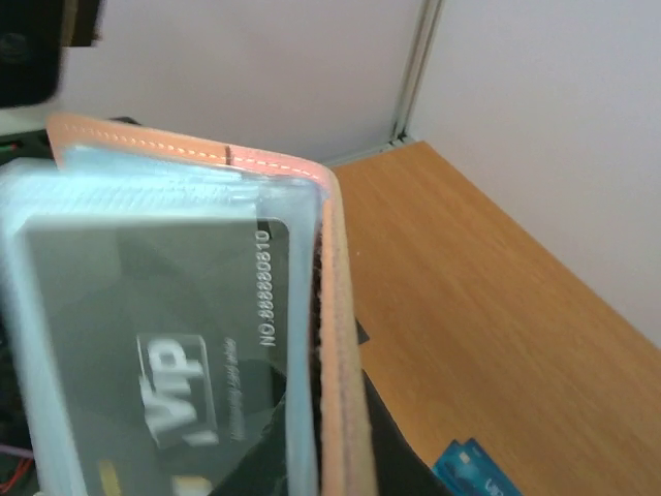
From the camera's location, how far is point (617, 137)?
1.809 feet

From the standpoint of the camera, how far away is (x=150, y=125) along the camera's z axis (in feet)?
1.991

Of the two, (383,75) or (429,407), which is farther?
(383,75)

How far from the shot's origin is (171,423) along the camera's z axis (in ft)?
0.323

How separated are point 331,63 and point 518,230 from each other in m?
0.448

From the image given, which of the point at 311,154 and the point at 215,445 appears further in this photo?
the point at 311,154

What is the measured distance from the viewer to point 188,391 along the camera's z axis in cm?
9.7

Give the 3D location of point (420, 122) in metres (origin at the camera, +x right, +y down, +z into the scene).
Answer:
(0.201, -0.265, 0.876)

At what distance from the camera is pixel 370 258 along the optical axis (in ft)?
2.159

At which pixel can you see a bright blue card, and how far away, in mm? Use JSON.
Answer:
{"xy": [474, 472], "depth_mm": 468}

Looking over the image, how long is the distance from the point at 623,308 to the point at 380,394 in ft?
1.381

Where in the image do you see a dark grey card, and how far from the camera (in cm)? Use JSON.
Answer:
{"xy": [155, 342], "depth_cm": 9.3}

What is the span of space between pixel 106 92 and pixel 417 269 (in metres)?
0.517

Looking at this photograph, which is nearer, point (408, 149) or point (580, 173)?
point (580, 173)

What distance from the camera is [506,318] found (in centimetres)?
61.0

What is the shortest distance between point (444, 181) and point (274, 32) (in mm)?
415

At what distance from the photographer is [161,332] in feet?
0.305

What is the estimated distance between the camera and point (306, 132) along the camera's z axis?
30.88 inches

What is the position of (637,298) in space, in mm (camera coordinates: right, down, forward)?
(467, 80, 605)
